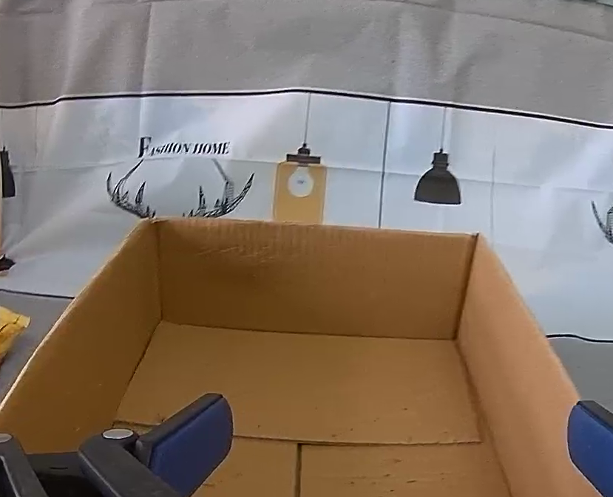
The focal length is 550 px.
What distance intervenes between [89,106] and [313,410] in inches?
19.67

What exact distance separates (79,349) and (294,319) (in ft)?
0.72

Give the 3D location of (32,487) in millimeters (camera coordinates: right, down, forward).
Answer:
(-44, 35, 72)

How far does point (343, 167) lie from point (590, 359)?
1.171ft

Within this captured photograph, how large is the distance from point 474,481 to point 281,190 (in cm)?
42.6

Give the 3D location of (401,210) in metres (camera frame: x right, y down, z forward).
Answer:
(0.114, -0.047, 0.658)

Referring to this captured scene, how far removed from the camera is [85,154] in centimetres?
67.2

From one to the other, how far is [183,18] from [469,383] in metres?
0.55

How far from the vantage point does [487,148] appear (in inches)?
25.39

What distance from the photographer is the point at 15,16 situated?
2.088 ft

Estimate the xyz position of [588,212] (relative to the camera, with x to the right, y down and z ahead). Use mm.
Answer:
(351, -49, 628)

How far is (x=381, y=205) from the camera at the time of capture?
2.166 feet

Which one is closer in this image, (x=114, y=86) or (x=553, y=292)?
(x=553, y=292)

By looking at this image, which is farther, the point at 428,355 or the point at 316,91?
the point at 316,91

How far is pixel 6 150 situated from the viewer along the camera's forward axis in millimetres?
664

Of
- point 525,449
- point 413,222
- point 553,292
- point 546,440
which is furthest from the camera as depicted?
point 413,222

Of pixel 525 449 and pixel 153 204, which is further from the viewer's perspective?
pixel 153 204

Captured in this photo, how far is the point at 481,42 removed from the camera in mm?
631

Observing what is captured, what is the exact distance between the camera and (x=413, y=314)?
46.5cm

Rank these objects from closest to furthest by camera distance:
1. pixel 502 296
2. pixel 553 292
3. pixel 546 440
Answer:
pixel 546 440 → pixel 502 296 → pixel 553 292

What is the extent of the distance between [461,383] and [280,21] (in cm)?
47.4

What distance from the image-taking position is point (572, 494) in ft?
0.68

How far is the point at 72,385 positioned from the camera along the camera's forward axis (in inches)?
10.93
